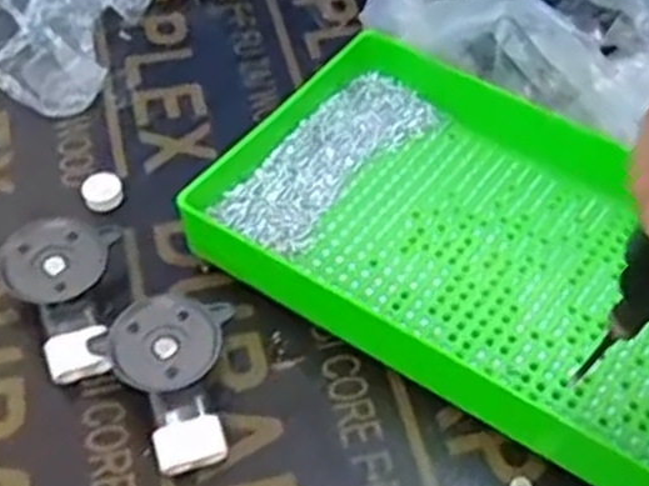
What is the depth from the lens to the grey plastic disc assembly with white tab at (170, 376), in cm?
38.9
